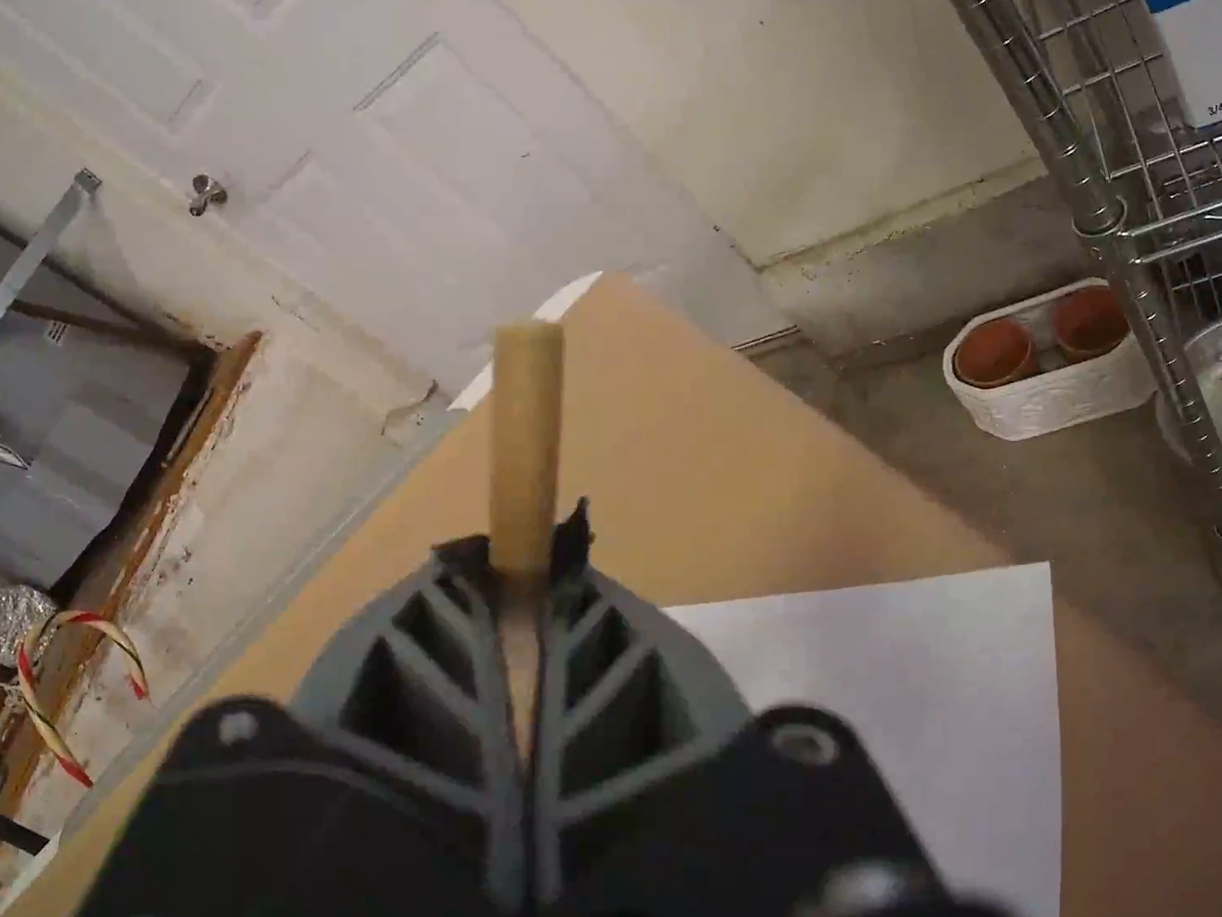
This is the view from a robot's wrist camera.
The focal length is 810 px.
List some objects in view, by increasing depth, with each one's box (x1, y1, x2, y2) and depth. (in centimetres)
- white planter: [942, 278, 1156, 441], 93.0 cm
- terracotta pot: [1052, 285, 1129, 363], 93.7 cm
- terracotta pot: [952, 317, 1037, 390], 102.4 cm

